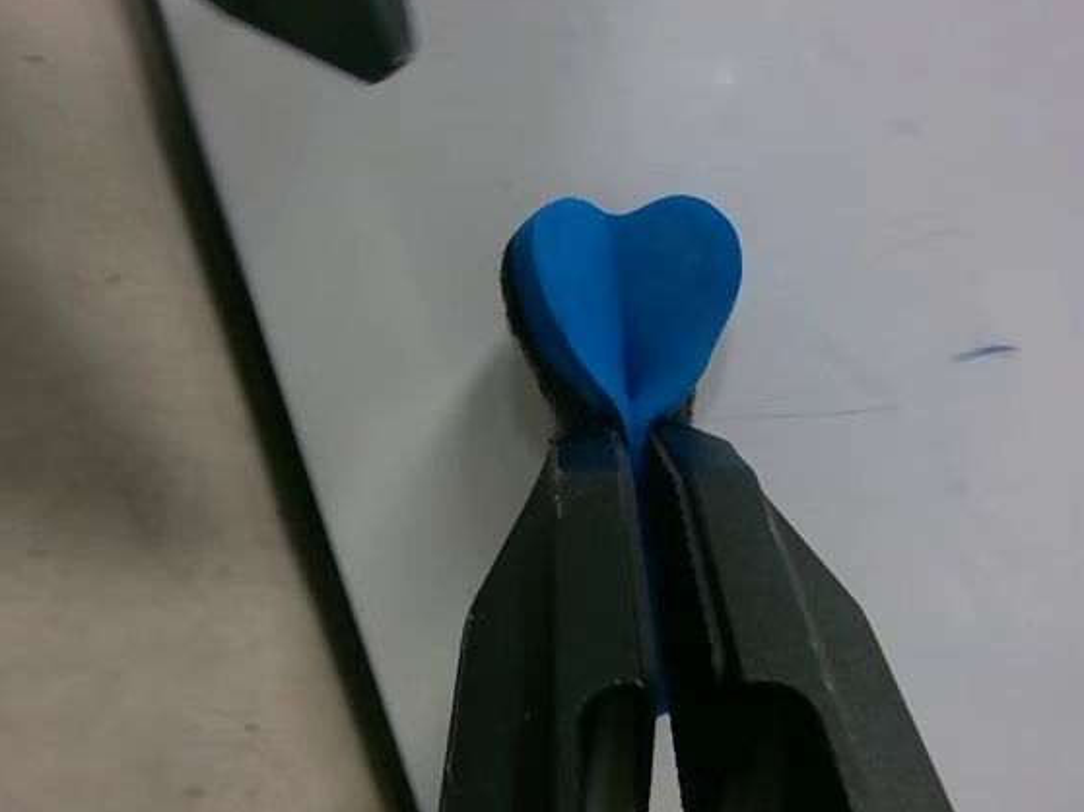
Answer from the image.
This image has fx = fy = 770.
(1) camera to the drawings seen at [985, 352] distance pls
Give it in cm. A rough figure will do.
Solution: 11 cm
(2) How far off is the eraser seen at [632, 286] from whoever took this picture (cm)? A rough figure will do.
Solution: 11 cm
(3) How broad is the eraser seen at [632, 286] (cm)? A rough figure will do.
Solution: 3 cm
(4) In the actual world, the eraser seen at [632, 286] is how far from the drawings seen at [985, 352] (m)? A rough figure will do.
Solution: 0.05 m
